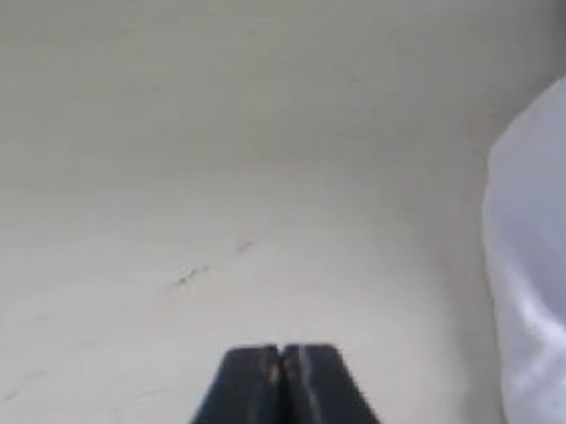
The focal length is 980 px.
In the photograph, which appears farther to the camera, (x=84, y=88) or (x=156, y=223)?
(x=84, y=88)

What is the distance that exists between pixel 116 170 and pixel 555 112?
19.2 centimetres

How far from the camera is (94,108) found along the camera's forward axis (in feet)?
1.58

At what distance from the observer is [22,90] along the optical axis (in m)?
0.50

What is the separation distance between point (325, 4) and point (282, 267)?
0.22 m

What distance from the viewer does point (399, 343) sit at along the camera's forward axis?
0.34 meters

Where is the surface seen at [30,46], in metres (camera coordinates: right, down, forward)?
(-0.140, -0.092, 0.539)

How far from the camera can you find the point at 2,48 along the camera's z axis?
0.54m

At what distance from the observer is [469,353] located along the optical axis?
1.104 feet

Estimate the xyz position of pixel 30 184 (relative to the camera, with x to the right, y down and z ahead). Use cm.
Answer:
(-11.3, -1.3, 43.7)

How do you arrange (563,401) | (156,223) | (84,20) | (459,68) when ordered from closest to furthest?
1. (563,401)
2. (156,223)
3. (459,68)
4. (84,20)

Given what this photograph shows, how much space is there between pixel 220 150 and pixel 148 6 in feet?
0.52

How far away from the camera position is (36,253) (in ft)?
1.31

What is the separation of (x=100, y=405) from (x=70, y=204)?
0.12 m

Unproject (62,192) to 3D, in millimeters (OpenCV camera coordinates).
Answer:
(-97, -9, 431)

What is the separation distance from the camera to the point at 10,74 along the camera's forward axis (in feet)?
1.70

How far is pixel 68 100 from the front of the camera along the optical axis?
0.49 m

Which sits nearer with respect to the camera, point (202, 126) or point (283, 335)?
point (283, 335)

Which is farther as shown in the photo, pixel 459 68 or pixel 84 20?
pixel 84 20

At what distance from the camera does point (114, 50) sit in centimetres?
52.7

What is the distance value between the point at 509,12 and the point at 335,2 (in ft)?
0.31

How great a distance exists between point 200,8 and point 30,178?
0.544 ft

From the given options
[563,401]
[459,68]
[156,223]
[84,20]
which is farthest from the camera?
[84,20]
